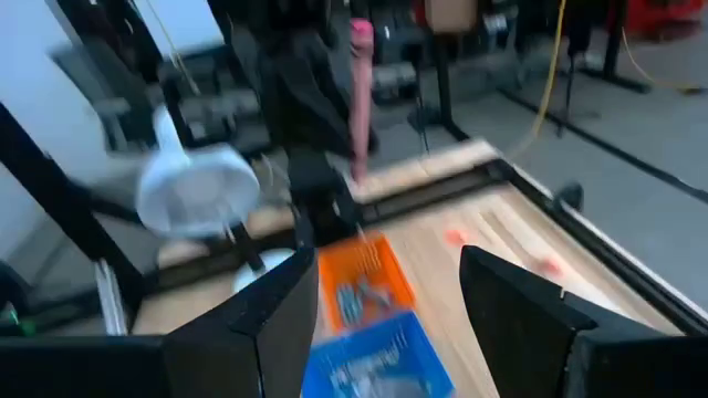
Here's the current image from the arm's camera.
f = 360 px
1. in the cam frame, jaws up or down toward the blue basket at (387, 352)
[a] up
[b] down
b
2. After a 30 in push forward along its pointing axis, is the end effector still shy of the blue basket at (387, 352)?
[a] No
[b] Yes
a
